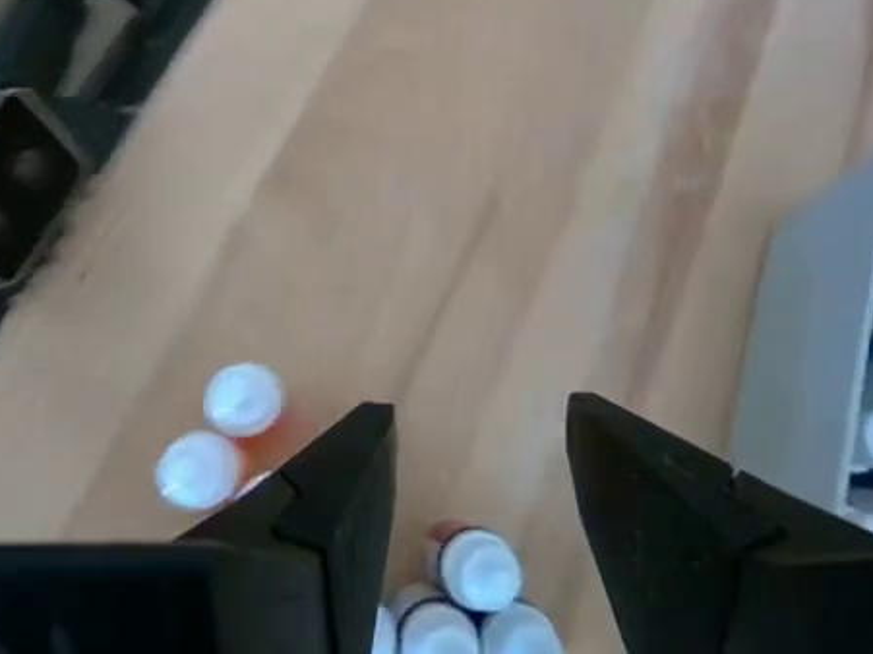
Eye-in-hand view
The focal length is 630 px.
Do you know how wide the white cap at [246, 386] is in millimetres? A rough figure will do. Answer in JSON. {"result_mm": 18}
